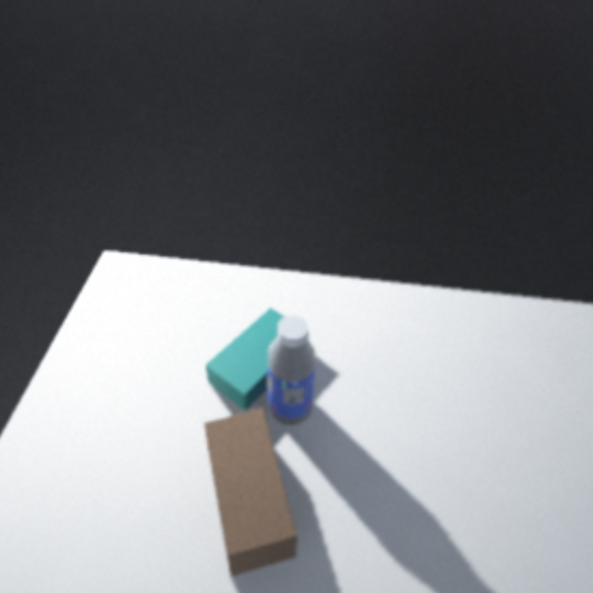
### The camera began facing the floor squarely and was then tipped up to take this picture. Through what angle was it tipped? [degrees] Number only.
43

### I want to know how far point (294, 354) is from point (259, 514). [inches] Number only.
6

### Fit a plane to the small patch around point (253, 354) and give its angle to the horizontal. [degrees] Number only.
0

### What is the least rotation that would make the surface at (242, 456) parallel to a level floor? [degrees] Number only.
0

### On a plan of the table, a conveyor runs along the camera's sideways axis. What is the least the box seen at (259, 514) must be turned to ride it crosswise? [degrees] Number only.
17

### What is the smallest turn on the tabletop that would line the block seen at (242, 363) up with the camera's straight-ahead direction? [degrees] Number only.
37

